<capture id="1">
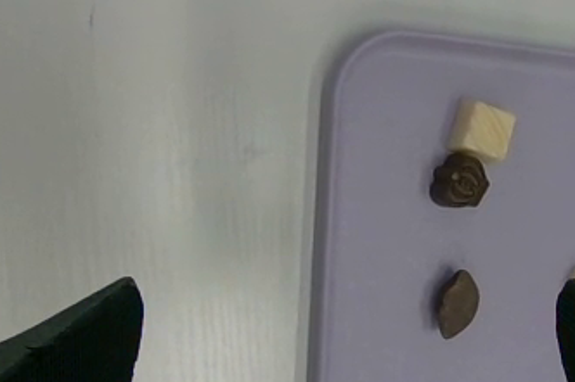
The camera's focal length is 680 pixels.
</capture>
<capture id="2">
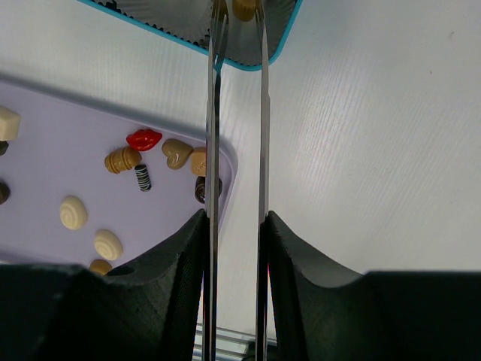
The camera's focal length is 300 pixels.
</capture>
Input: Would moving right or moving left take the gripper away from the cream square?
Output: Right.
